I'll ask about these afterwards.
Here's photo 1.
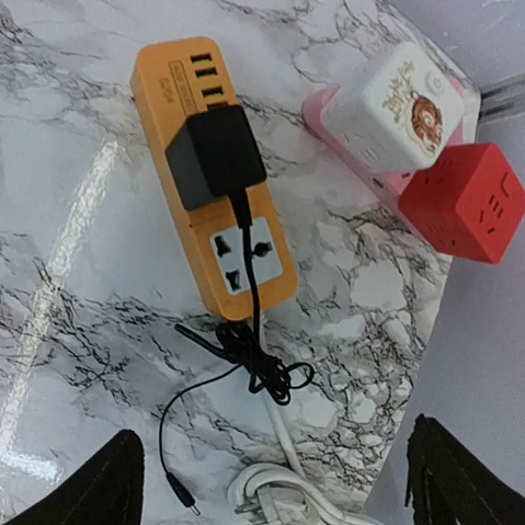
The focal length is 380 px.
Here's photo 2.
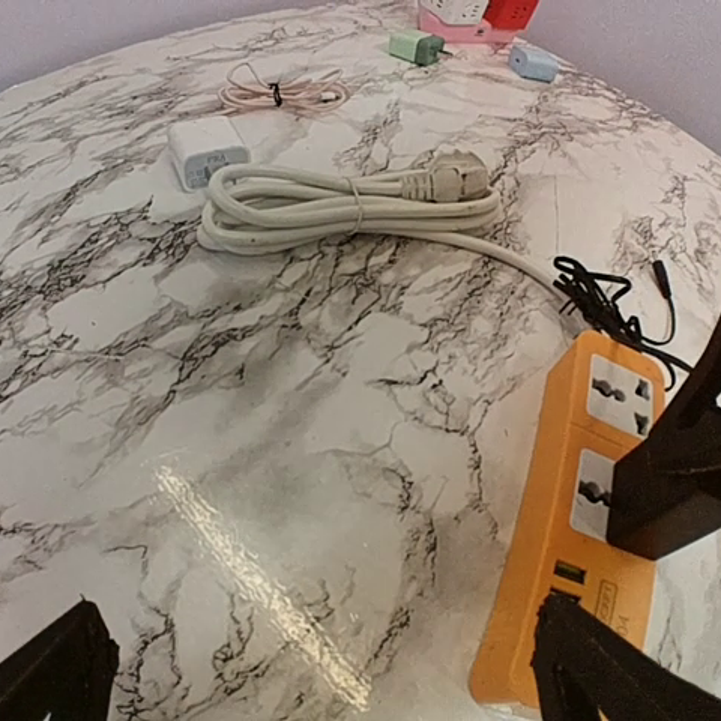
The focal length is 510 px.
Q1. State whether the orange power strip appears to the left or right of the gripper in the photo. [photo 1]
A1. left

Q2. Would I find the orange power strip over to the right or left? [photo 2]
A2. right

